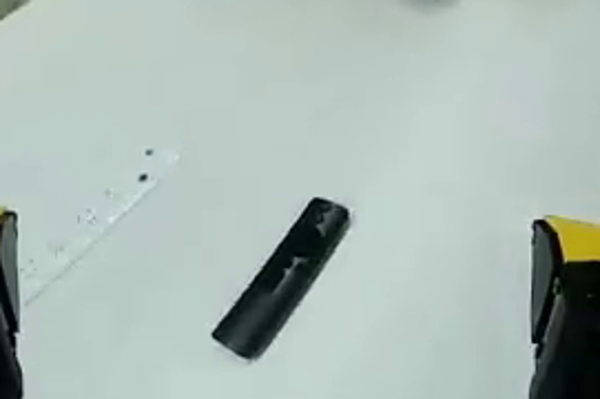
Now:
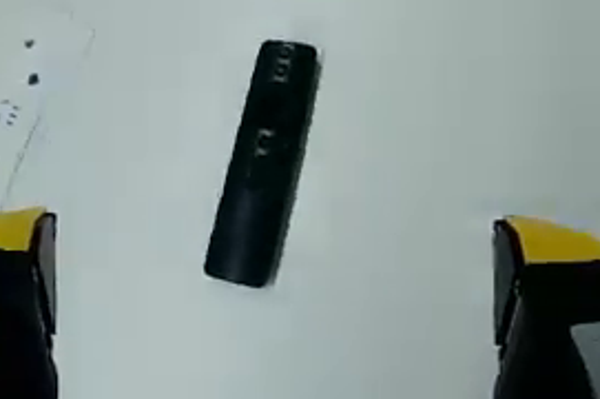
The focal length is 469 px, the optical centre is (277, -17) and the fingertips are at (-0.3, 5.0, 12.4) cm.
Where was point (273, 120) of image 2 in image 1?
[302, 251]
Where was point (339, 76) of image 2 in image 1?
[362, 233]
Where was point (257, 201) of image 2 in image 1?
[269, 301]
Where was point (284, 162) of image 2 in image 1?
[299, 280]
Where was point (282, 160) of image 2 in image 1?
[298, 278]
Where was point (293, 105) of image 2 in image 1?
[321, 244]
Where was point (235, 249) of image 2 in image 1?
[240, 328]
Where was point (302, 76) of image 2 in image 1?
[333, 226]
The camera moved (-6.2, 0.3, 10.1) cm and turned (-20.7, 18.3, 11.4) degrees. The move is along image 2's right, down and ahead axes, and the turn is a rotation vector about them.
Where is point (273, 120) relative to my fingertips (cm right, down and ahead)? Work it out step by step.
Match in image 1: (302, 251)
Lens distortion: too large to triangulate
Depth by eye ≈ 27.2 cm
Right of the camera ≈ -0.2 cm
Down from the camera ≈ 8.2 cm
From the fingertips = (right, down, depth) - fingertips = (-0.2, 8.2, 27.2) - (-0.3, 5.0, 12.4) = (0.1, 3.2, 14.8) cm
If I closed now, would that point be between the fingertips? no
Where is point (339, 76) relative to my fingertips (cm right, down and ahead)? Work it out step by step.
Match in image 1: (362, 233)
Lens distortion: too large to triangulate
Depth by eye ≈ 29.1 cm
Right of the camera ≈ 4.0 cm
Down from the camera ≈ 5.8 cm
From the fingertips = (right, down, depth) - fingertips = (4.0, 5.8, 29.1) - (-0.3, 5.0, 12.4) = (4.3, 0.8, 16.7) cm
If I closed now, would that point be between the fingertips? no
